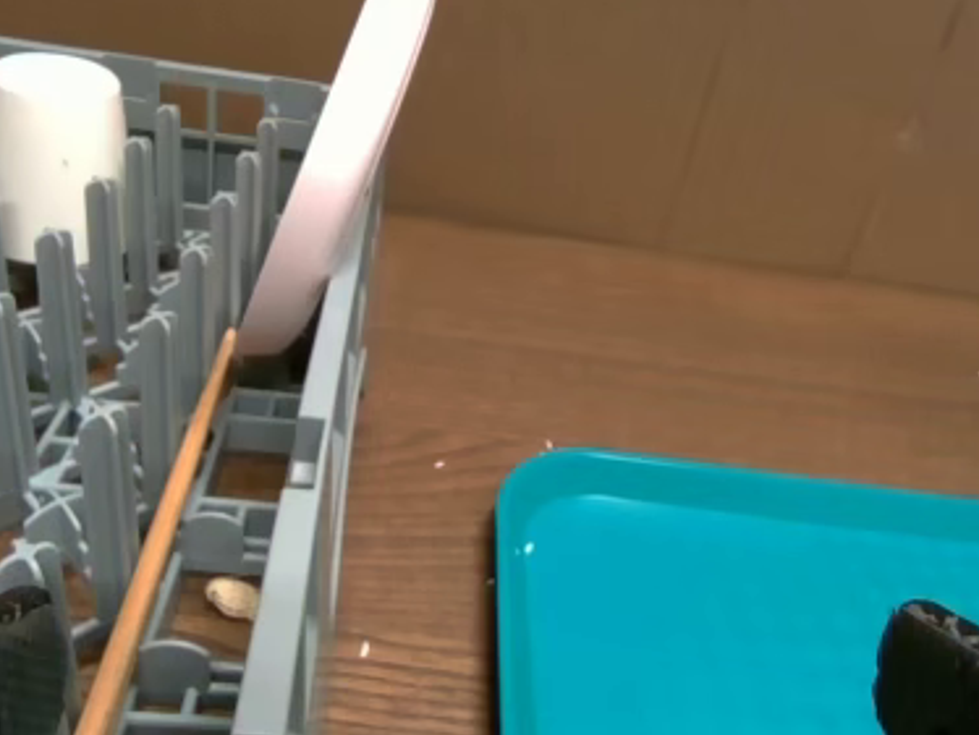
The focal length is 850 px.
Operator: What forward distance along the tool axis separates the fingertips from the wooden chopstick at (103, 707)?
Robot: 7.3 centimetres
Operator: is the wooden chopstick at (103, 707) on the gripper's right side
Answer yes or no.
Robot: no
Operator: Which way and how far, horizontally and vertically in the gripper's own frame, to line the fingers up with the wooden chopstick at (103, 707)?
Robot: 9.0 centimetres to the left, 10.0 centimetres down
